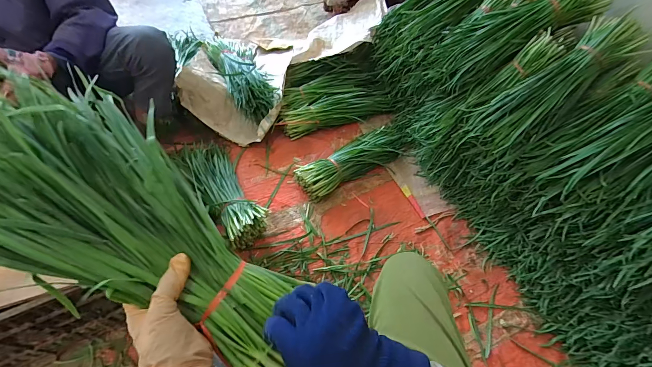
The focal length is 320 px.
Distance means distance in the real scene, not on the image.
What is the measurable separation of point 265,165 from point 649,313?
1074 mm

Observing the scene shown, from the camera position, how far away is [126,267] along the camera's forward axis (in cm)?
30.6

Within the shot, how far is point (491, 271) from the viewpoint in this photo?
90.8cm

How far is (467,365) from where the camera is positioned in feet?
1.484

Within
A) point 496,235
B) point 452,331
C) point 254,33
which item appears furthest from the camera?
point 254,33

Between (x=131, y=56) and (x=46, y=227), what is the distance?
27.28 inches

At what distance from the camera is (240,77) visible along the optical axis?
116.8 cm

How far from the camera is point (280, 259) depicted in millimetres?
922

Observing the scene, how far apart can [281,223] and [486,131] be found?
66.4 cm

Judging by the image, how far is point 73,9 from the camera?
0.854 meters

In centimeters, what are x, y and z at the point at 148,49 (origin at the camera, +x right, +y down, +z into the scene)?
(-45.1, -34.1, 80.6)

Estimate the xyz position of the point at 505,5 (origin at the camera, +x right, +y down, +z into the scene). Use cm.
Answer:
(57.0, -56.8, 100.8)

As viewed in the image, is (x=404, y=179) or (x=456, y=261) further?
(x=404, y=179)

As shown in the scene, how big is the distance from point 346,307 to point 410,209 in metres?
0.784

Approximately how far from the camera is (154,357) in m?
0.276

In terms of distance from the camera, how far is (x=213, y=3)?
183.6 cm

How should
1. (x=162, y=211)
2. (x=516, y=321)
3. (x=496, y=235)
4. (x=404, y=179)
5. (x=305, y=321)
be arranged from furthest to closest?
(x=404, y=179) → (x=496, y=235) → (x=516, y=321) → (x=162, y=211) → (x=305, y=321)

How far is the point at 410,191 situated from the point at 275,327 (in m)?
0.856

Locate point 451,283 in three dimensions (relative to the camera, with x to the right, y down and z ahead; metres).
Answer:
(0.358, 0.285, 0.904)

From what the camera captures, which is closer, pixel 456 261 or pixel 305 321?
pixel 305 321

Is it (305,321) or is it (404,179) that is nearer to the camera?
(305,321)

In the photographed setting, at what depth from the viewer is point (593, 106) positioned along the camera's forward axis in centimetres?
75.2

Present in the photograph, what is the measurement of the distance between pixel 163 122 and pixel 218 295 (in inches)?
40.70
